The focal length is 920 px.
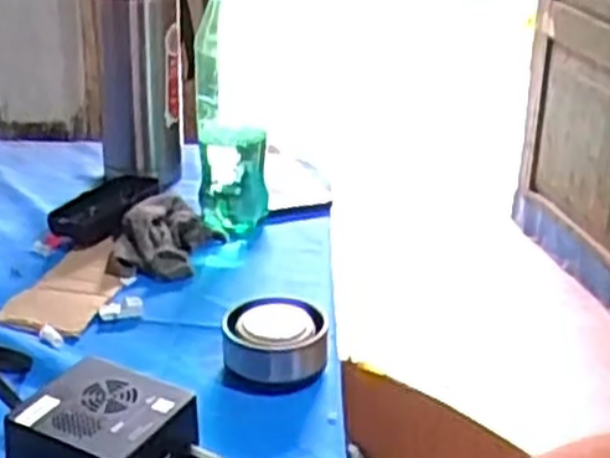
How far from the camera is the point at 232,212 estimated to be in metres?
0.766

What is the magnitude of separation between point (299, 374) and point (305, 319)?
0.039 meters

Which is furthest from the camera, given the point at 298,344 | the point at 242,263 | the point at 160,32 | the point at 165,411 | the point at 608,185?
the point at 608,185

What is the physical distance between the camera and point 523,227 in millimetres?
2136

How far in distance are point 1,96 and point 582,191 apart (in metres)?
1.240

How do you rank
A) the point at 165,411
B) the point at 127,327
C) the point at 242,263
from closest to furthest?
the point at 165,411
the point at 127,327
the point at 242,263

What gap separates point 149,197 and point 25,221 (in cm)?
11.6

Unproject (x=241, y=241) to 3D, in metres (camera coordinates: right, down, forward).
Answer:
(-0.053, 0.010, 0.763)

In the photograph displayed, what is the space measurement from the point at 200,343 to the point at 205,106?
22.1 cm

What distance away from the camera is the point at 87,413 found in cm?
47.2

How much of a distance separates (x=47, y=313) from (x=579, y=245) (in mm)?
1446

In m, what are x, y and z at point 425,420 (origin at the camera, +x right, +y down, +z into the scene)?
(0.164, 0.261, 1.288)

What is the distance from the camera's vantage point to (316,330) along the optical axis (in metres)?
0.585

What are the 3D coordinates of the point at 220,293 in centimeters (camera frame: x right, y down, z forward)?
(-6.3, 4.8, 68.3)

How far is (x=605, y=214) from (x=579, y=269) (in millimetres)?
178

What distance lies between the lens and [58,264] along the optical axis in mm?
724

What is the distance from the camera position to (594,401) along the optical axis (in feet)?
5.478

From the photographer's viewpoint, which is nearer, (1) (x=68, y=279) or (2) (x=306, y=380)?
(2) (x=306, y=380)

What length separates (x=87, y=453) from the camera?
0.446 metres

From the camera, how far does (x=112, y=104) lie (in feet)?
3.008

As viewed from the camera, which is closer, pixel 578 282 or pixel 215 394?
pixel 215 394

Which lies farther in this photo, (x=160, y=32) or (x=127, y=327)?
(x=160, y=32)

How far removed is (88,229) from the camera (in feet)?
2.424
